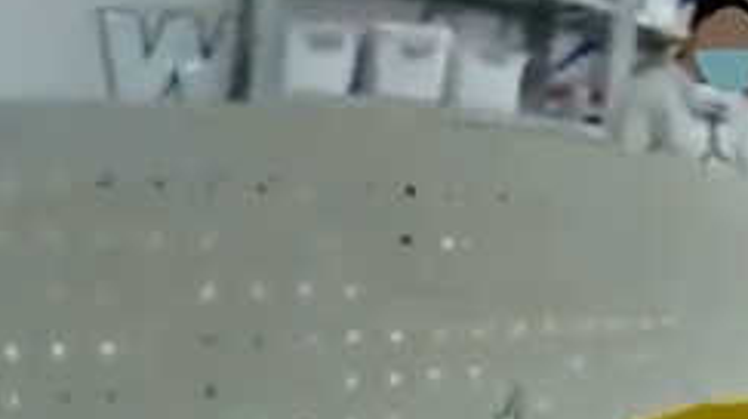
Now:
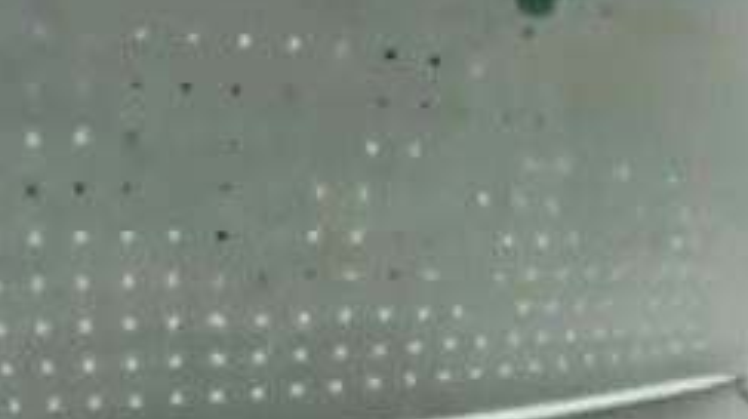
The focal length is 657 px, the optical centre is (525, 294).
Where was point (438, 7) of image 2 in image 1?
[438, 238]
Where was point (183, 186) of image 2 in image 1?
out of view
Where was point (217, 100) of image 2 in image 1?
[238, 353]
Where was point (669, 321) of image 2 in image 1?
out of view
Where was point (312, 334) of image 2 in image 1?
out of view
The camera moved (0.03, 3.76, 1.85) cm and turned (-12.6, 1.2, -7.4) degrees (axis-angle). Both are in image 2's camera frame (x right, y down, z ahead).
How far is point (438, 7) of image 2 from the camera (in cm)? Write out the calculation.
Match in image 1: (438, 238)
Lens distortion: too large to triangulate
Depth by eye ≈ 32.0 cm
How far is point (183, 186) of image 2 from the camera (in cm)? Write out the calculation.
Match in image 1: out of view, so can't triangulate
Depth by eye ≈ 29.4 cm
